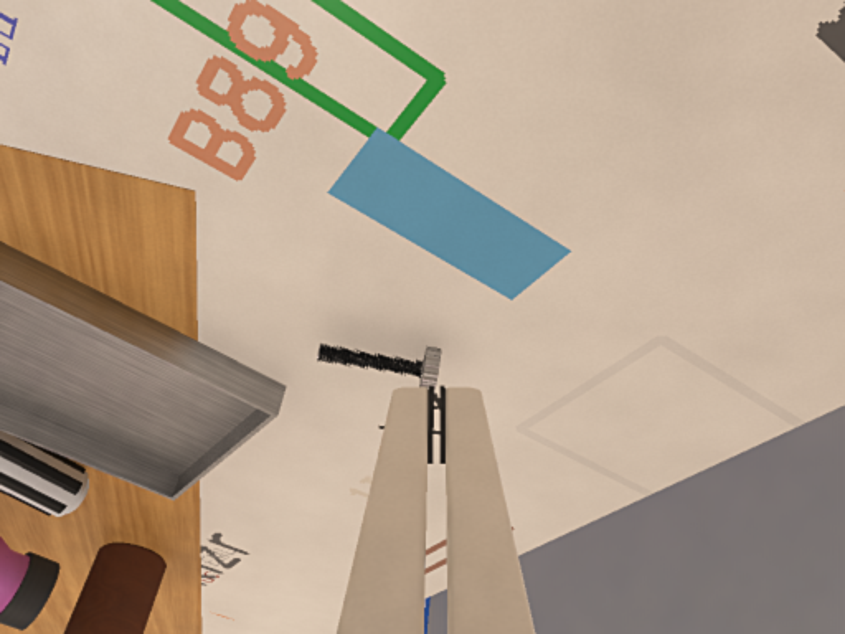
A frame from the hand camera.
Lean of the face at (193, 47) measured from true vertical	90°
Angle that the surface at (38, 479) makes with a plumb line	38°
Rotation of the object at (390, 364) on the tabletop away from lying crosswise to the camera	8°
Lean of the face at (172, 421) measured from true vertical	90°
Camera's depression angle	42°
